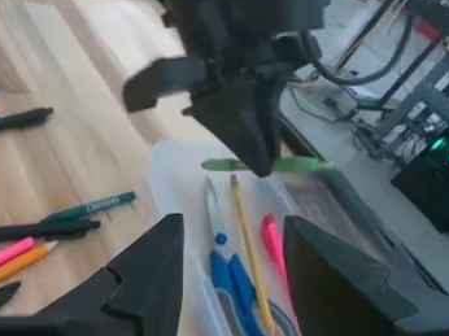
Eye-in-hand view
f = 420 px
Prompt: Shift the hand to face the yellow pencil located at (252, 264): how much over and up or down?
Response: 3.9 cm to the right, 15.5 cm down

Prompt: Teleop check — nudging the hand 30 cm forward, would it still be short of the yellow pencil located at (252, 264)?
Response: No

